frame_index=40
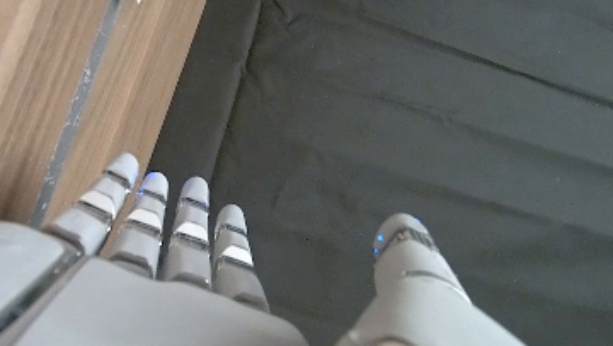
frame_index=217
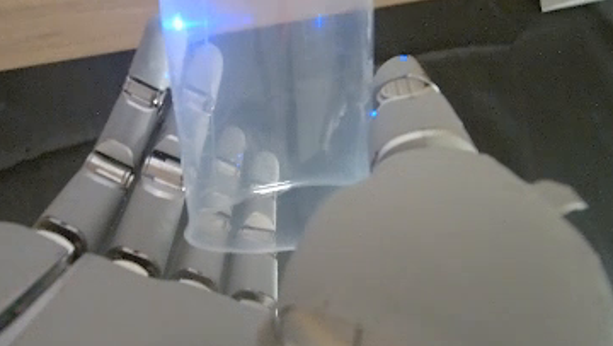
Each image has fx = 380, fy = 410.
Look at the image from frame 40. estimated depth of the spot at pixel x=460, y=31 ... 59.0 cm.
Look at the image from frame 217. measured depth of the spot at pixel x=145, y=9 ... 30.9 cm.
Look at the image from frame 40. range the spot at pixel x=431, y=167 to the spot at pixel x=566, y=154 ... 18.6 cm.
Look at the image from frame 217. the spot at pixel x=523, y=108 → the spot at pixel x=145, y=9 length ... 58.4 cm.
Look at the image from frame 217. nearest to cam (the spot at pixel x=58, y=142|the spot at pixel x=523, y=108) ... The spot at pixel x=58, y=142.
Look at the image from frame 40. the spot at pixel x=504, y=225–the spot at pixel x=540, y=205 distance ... 5.6 cm.
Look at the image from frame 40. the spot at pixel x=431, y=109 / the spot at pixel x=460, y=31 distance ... 10.9 cm.
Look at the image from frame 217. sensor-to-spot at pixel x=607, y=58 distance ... 75.2 cm.
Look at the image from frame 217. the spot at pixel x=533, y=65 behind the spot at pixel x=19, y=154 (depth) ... 33.2 cm.
